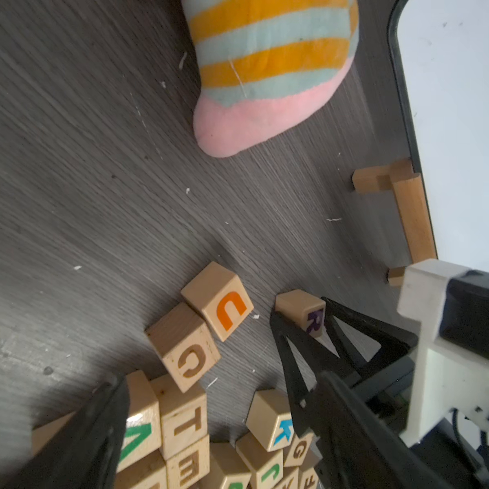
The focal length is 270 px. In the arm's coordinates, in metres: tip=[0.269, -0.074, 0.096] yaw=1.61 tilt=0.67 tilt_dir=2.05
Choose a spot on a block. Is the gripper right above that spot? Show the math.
Block: pixel (216, 294)
Spot straight below the gripper: (133, 304)
Error right in the picture ≈ 0.038 m
Error up in the picture ≈ 0.006 m
Picture right, in the arm's axes = (cos(yaw), sin(yaw)) = (cos(1.61), sin(1.61)) = (-0.039, 0.999)
Picture up, in the arm's axes = (-sin(yaw), cos(yaw)) = (-0.999, -0.039)
Move = error right × picture right + error up × picture up = 0.038 × (-0.039, 0.999) + 0.006 × (-0.999, -0.039) = (-0.007, 0.038) m
Goal = tip + move = (0.269, -0.074) + (-0.007, 0.038) = (0.262, -0.036) m
Length of the move = √((-0.007)² + 0.038²) = 0.039 m
Lined up (within 0.02 m)? 0.039 ≥ 0.02, so no
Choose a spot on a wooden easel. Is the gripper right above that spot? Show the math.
Wooden easel: pixel (393, 177)
Spot straight below the gripper: (133, 304)
Error right in the picture ≈ 0.205 m
Error up in the picture ≈ 0.067 m
Picture right, in the arm's axes = (cos(yaw), sin(yaw)) = (cos(1.61), sin(1.61)) = (-0.039, 0.999)
Picture up, in the arm's axes = (-sin(yaw), cos(yaw)) = (-0.999, -0.039)
Move = error right × picture right + error up × picture up = 0.205 × (-0.039, 0.999) + 0.067 × (-0.999, -0.039) = (-0.075, 0.202) m
Goal = tip + move = (0.269, -0.074) + (-0.075, 0.202) = (0.194, 0.128) m
Length of the move = √((-0.075)² + 0.202²) = 0.215 m
Lined up (within 0.02 m)? 0.215 ≥ 0.02, so no
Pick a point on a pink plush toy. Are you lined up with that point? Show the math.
Pink plush toy: pixel (276, 49)
Spot straight below the gripper: (133, 304)
Error right in the picture ≈ 0.038 m
Error up in the picture ≈ 0.113 m
Picture right, in the arm's axes = (cos(yaw), sin(yaw)) = (cos(1.61), sin(1.61)) = (-0.039, 0.999)
Picture up, in the arm's axes = (-sin(yaw), cos(yaw)) = (-0.999, -0.039)
Move = error right × picture right + error up × picture up = 0.038 × (-0.039, 0.999) + 0.113 × (-0.999, -0.039) = (-0.114, 0.034) m
Goal = tip + move = (0.269, -0.074) + (-0.114, 0.034) = (0.155, -0.040) m
Length of the move = √((-0.114)² + 0.034²) = 0.119 m
Lined up (within 0.02 m)? 0.119 ≥ 0.02, so no
